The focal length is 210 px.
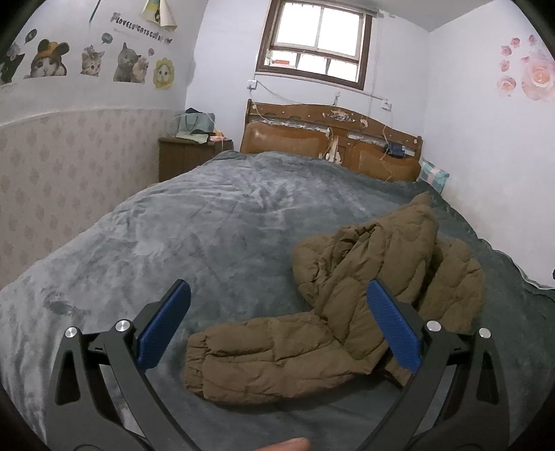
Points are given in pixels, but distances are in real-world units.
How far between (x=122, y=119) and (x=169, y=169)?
2.687ft

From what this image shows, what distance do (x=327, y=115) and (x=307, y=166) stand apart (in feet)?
2.56

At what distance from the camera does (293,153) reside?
1.99 metres

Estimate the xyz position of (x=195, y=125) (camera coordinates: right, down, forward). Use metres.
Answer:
(-0.916, -1.055, 2.086)

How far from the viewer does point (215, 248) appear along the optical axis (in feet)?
1.72

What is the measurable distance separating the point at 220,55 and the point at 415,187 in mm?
2540

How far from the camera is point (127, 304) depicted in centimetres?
27.3

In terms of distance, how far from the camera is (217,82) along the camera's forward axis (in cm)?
201.3

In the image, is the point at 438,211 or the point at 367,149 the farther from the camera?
the point at 367,149

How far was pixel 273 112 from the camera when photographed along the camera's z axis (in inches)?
79.69

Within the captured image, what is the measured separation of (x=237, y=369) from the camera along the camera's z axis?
8.82 inches

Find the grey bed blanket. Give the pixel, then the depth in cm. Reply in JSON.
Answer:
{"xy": [208, 222], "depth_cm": 63.8}

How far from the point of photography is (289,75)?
1903 mm

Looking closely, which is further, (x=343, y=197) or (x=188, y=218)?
(x=343, y=197)

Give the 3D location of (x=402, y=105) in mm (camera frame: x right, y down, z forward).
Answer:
(1364, -1270, 1810)

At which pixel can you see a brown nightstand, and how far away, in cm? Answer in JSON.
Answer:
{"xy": [187, 156], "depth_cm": 188.4}

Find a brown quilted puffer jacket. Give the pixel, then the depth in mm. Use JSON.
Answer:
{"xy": [399, 254], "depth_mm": 321}

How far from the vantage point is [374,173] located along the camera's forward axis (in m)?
1.92

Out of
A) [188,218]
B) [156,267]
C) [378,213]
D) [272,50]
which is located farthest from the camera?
[272,50]

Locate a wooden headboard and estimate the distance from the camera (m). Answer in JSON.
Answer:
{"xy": [330, 139], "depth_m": 1.993}

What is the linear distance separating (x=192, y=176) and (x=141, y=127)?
1.02 m
